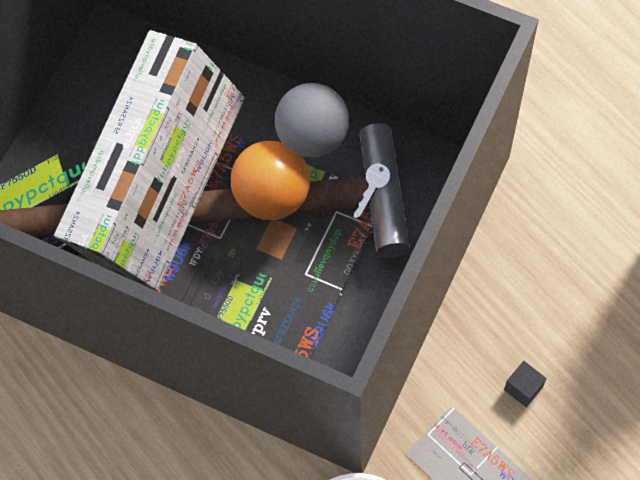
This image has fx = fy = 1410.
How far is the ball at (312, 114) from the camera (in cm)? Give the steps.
Real span ≈ 5.6 cm
Edge pixels: (312, 83), (312, 157)
Span in the image = 157 - 83 = 74 px
Distance = focal length · real span / span in the image = 1410 · 5.6 / 74 = 106.7 cm
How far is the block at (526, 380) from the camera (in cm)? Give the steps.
Real span ≈ 2.8 cm
Edge pixels: (513, 397), (535, 370)
Span in the image = √((535 - 513)² + (397 - 370)²) = 35 px
Distance = focal length · real span / span in the image = 1410 · 2.8 / 35 = 112.8 cm
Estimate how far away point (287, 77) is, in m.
1.218
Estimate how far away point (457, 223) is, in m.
1.012
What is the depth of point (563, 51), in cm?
122.2
